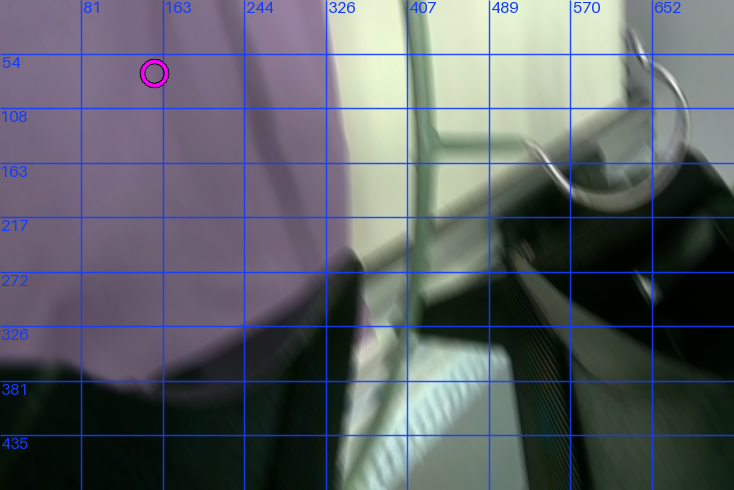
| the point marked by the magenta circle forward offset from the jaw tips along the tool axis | 3.0 inches. |
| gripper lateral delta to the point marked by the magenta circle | 3.7 inches to the left. |
